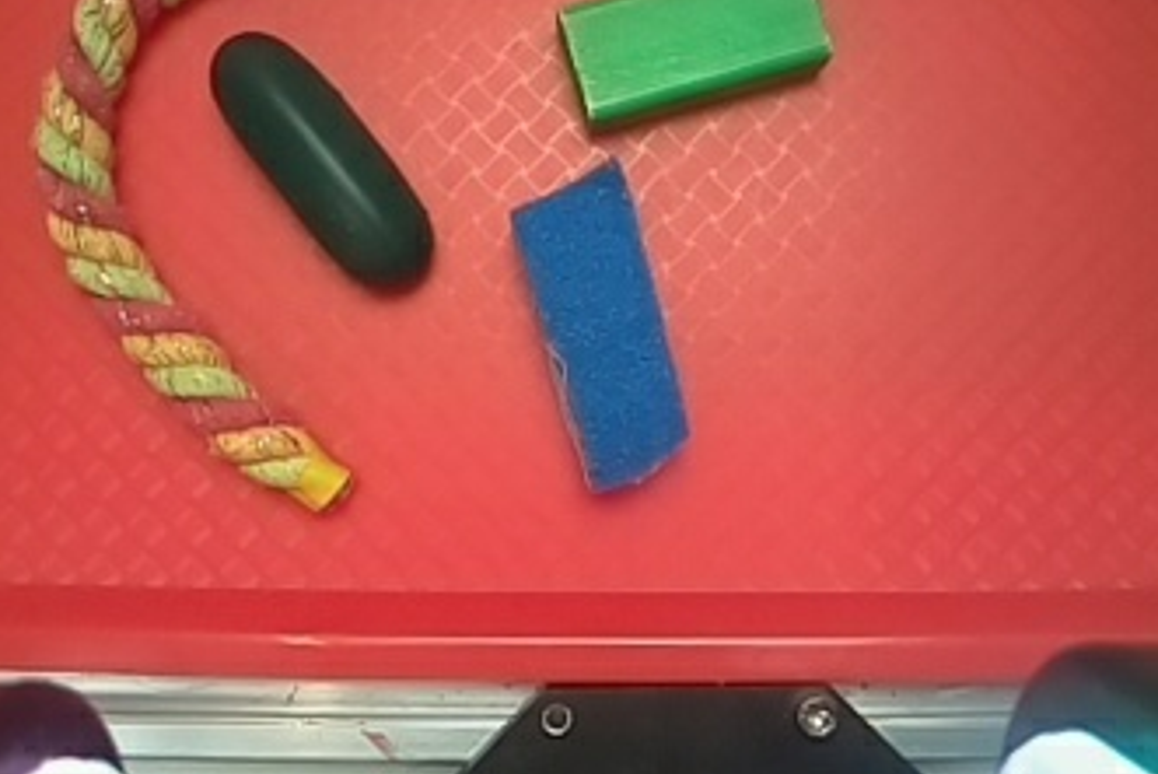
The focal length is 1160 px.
### Quick check: width of the pickle? Reply in plain English.
It measures about 2.5 cm.

### So how far away from us is the pickle in this picture? Reply in plain English.
Maybe 26.9 cm.

### What size is the pickle along its longest edge? Reply in plain English.
It comes to about 7.3 cm.

